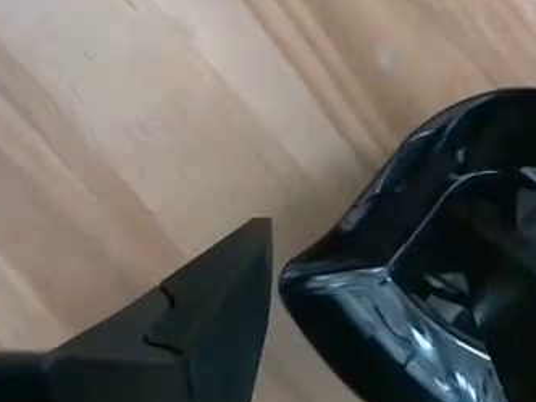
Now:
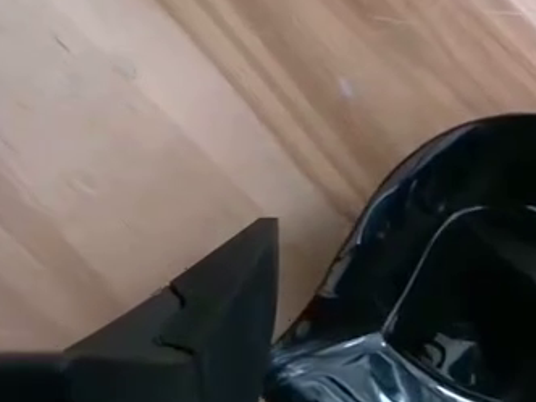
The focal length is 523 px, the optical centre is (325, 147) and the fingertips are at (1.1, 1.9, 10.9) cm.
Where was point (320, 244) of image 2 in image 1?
[344, 188]
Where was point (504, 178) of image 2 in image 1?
[519, 147]
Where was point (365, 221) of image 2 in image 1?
[385, 175]
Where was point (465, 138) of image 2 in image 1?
[484, 107]
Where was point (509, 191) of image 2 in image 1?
[522, 159]
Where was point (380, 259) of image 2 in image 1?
[401, 206]
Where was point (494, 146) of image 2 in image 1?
[510, 116]
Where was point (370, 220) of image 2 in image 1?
[390, 174]
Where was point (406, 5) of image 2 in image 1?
out of view
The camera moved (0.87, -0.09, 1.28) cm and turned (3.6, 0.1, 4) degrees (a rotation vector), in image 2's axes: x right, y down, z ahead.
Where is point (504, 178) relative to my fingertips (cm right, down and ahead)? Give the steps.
In image 1: (519, 147)
Lens distortion: small, but there's too little parallax to triangulate reliably
Depth ≈ 11.1 cm
Right of the camera = (x - centre x) × depth / focal length = (504 - 325) × 11.1 / 523 = 3.8 cm
Down from the camera = (y - centre y) × depth / focal length = (178 - 147) × 11.1 / 523 = 0.7 cm
Offset = (right, down, depth) - fingertips = (3.8, 0.7, 11.1) - (1.1, 1.9, 10.9) = (2.7, -1.2, 0.2) cm
Between the fingers? maybe
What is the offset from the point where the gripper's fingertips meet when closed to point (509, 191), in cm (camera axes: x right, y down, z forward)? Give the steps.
In image 1: (522, 159)
Lens distortion: small, but there's too little parallax to triangulate reliably
Depth ≈ 11.1 cm
Right of the camera = (x - centre x) × depth / focal length = (509 - 325) × 11.1 / 523 = 3.9 cm
Down from the camera = (y - centre y) × depth / focal length = (191 - 147) × 11.1 / 523 = 0.9 cm
Offset = (right, down, depth) - fingertips = (3.9, 0.9, 11.1) - (1.1, 1.9, 10.9) = (2.8, -1.0, 0.2) cm
Between the fingers? maybe
